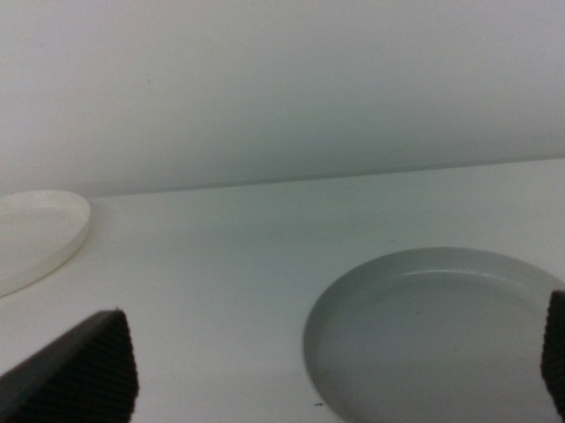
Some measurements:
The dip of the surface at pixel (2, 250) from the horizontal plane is 1 degree.
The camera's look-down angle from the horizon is 27 degrees.
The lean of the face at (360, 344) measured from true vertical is 89 degrees.
